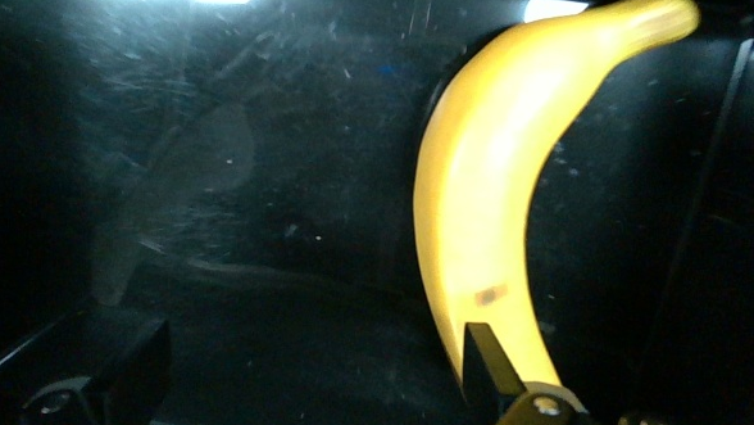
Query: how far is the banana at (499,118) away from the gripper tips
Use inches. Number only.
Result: 4
